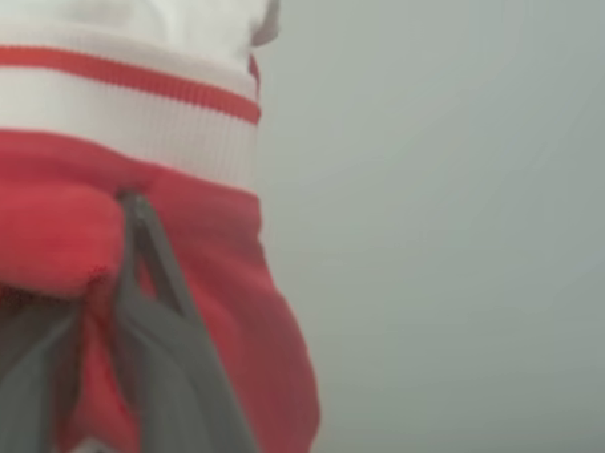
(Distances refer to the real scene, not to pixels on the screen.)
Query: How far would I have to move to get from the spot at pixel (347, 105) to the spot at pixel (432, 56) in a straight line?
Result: 7.1 cm
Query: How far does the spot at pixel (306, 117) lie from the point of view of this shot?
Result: 48.9 cm
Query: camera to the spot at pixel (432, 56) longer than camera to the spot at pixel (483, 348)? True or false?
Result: False
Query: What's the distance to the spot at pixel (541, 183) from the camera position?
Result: 57.7 cm
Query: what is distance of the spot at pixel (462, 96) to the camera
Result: 52.4 cm
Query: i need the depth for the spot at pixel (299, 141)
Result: 49.4 cm
